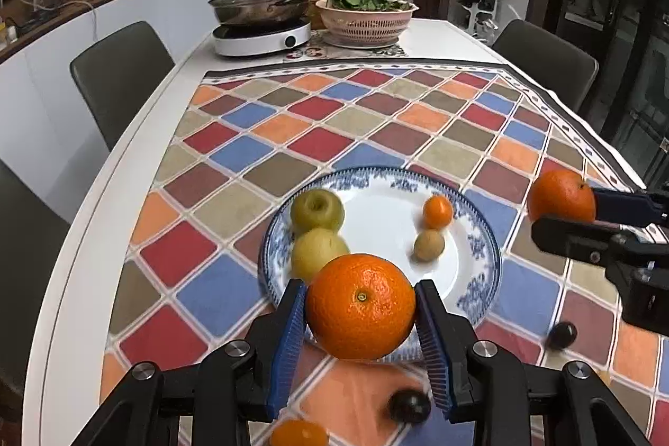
A rope from the camera is just long enough to reach the green apple near (x=318, y=207). Would it reach the small orange near (x=359, y=300) too?
yes

Of the small orange near (x=359, y=300) and the green apple near (x=318, y=207), is the small orange near (x=359, y=300) the one that isn't nearer the camera?
no

When a scanner sweeps this picture from top to bottom, does it reach the small orange near (x=359, y=300) earlier than the green apple near (x=318, y=207)?
no

Measuring distance in pixels from the image's bottom edge, which of the green apple near (x=318, y=207) or the small orange near (x=359, y=300) is farther?
the green apple

